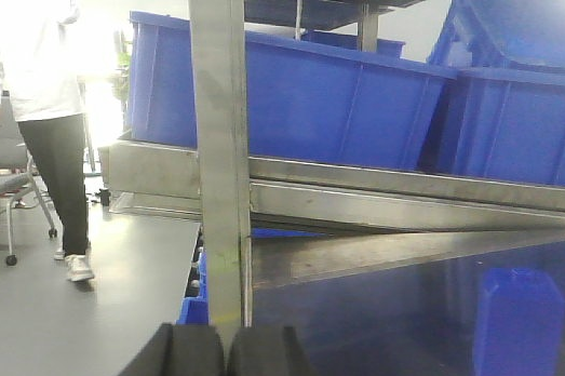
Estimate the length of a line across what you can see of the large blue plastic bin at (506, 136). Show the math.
Real span: about 14.6 cm
Edges: (502, 178), (513, 70)
Span in pixels = sqrt((513 - 502)^2 + (178 - 70)^2) = 109 px
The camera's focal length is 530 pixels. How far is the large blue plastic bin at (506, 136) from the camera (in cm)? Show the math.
Depth = focal length * real span / span in pixels = 530 * 14.6 / 109 = 71.0 cm
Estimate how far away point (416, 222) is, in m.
0.714
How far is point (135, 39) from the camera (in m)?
0.716
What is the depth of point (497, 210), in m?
0.716
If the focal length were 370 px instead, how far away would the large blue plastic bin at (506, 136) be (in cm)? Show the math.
Depth = focal length * real span / span in pixels = 370 * 14.6 / 109 = 49.6 cm
